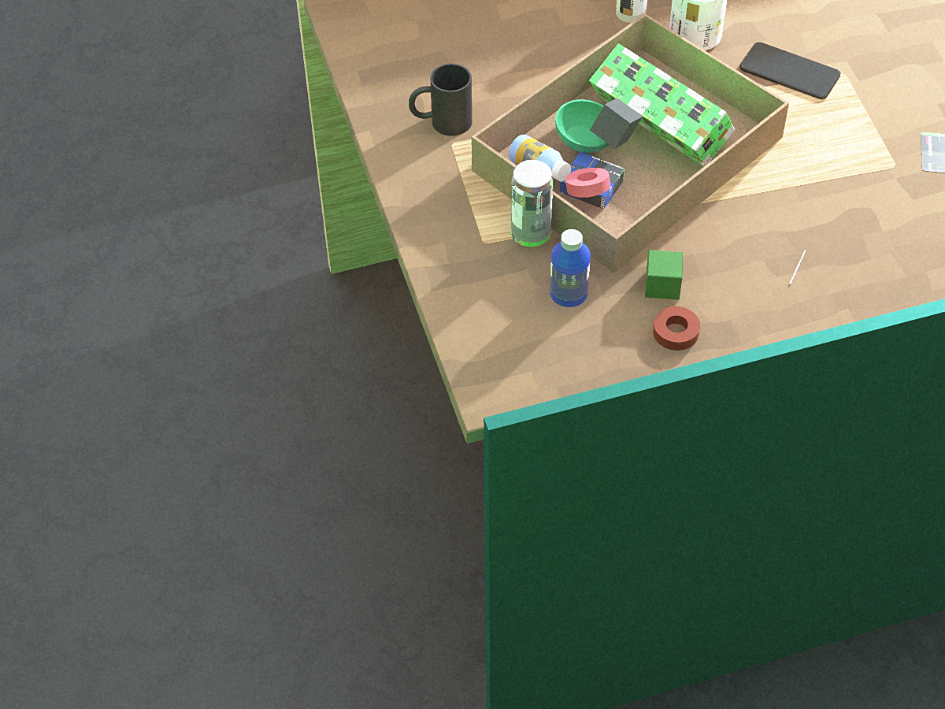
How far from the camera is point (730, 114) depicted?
2650 millimetres

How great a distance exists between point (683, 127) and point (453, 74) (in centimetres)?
37.6

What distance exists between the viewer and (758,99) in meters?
2.603

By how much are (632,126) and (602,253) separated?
220 millimetres

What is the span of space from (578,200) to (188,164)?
133.8cm

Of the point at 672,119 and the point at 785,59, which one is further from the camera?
the point at 785,59

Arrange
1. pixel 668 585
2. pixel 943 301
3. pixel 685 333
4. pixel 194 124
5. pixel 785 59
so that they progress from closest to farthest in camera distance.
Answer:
pixel 943 301 < pixel 685 333 < pixel 668 585 < pixel 785 59 < pixel 194 124

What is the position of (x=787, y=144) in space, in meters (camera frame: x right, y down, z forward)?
(0.501, -0.333, 2.611)

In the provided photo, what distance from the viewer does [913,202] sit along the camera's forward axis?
2.533 meters

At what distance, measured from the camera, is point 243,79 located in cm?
377.0

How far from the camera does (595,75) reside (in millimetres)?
2611

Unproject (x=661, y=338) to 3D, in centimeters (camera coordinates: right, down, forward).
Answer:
(27.0, -2.3, 235.5)

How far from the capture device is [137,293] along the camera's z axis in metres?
3.380

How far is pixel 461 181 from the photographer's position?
2.570 meters

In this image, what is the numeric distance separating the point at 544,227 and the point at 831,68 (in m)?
0.615

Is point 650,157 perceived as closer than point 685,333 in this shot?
No

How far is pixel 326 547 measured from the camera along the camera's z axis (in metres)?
3.004

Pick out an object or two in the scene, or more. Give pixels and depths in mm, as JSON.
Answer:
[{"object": "bottle", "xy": [569, 270], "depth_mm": 2347}, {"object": "bowl", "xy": [579, 125], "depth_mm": 2608}]
